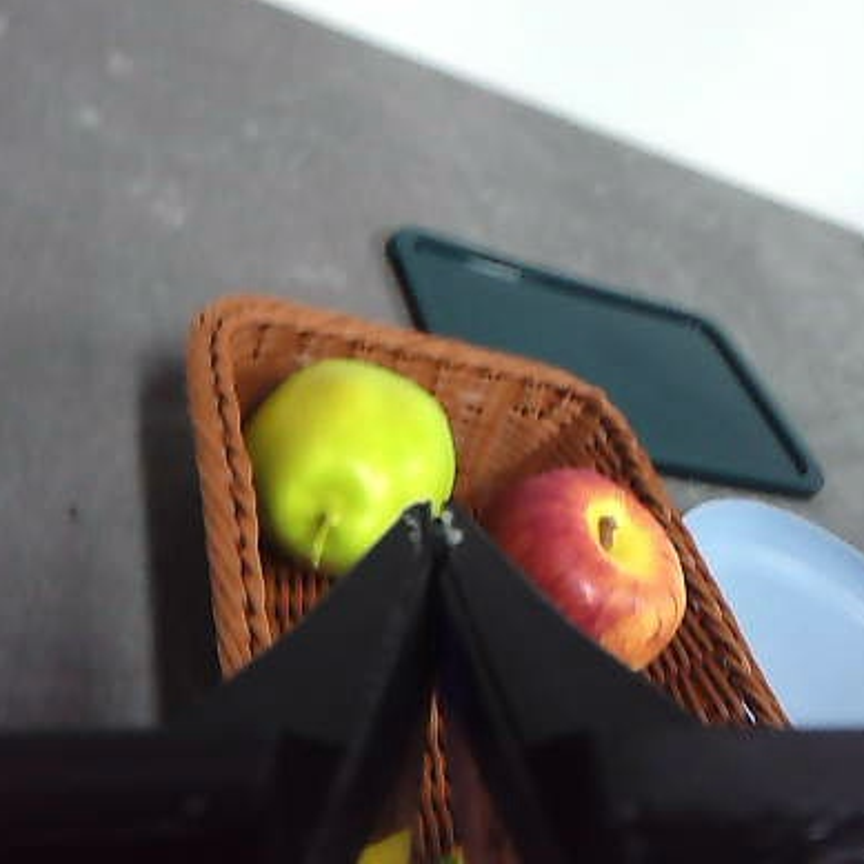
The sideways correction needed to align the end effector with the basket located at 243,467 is 5.6cm left.
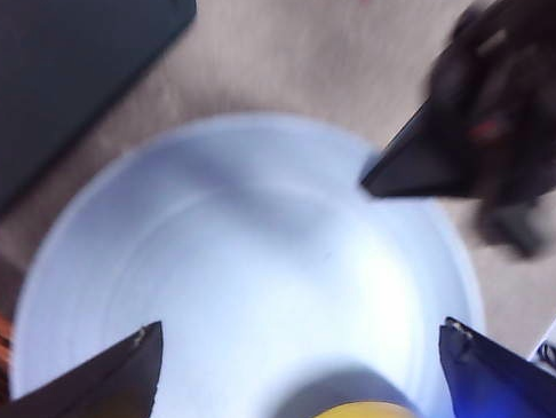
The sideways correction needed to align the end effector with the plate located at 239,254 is 4.1cm left.
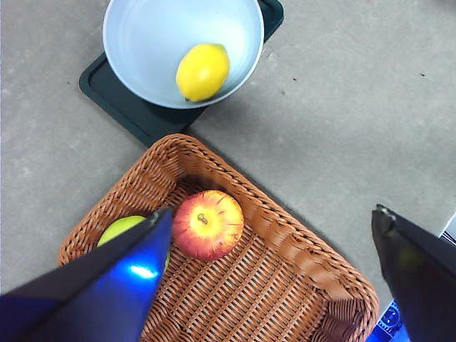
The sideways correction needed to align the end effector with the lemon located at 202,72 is 8.4cm left.
